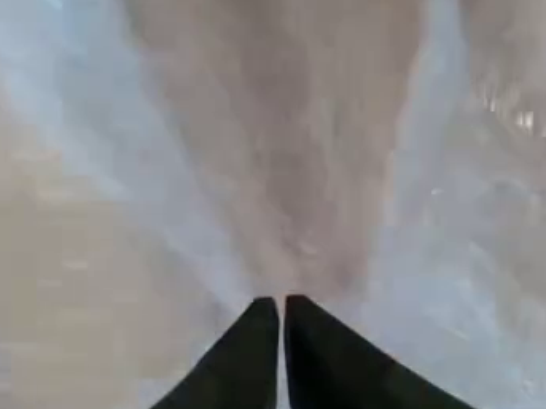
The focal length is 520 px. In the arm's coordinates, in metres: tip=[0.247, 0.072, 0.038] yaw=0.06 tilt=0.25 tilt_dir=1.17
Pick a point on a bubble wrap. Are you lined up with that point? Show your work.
Bubble wrap: pixel (287, 249)
Where the gripper would land: (254, 268)
Offset right in the picture ~ 0.011 m
Offset up in the picture ~ 0.006 m
Picture right, in the arm's axes = (cos(yaw), sin(yaw)) = (cos(0.06), sin(0.06)) = (0.998, 0.060)
Picture up, in the arm's axes = (-sin(yaw), cos(yaw)) = (-0.060, 0.998)
Move = offset right * picture right + offset up * picture up = 0.011 * (0.998, 0.060) + 0.006 * (-0.060, 0.998) = (0.011, 0.007) m
New position = tip + move = (0.247, 0.072) + (0.011, 0.007) = (0.258, 0.079) m
Distance to move = sqrt(0.011**2 + 0.007**2) = 0.013 m
Lined up (within 0.02 m)? 0.013 < 0.02, so yes
